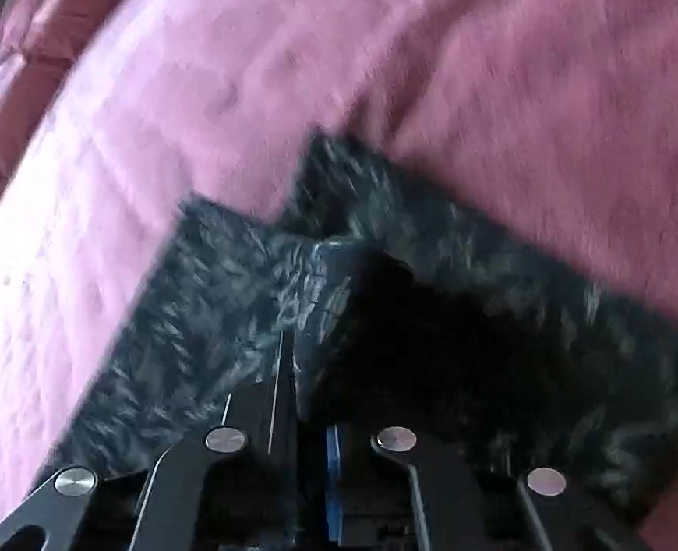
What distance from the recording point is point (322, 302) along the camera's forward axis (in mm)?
104

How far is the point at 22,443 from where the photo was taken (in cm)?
28.6

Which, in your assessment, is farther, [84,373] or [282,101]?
[84,373]

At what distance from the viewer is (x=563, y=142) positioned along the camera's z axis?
11.5cm

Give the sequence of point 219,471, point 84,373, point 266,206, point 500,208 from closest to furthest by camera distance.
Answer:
point 219,471, point 500,208, point 266,206, point 84,373

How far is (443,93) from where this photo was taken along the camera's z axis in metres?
0.149

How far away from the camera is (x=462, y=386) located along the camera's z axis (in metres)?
0.107

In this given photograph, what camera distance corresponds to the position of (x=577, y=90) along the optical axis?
11.6 centimetres

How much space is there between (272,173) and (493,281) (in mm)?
112

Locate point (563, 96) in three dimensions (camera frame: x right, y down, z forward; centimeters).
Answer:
(6.4, -4.9, 11.9)

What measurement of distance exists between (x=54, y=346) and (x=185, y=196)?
16.5 centimetres

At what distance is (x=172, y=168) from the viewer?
0.254 m

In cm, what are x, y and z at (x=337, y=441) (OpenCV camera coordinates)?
(0.0, 3.1, 8.5)

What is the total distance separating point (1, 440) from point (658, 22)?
1.632 ft

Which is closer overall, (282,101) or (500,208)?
(500,208)

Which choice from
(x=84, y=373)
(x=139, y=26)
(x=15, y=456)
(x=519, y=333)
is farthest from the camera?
(x=139, y=26)

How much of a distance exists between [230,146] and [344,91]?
69mm

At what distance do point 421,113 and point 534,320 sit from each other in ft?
0.277

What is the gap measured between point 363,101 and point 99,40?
0.768m

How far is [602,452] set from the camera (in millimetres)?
79

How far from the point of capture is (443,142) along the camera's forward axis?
0.470 ft

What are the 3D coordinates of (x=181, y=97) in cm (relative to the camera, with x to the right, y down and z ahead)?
(-10.3, -11.6, 28.8)

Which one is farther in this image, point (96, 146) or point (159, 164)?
point (96, 146)
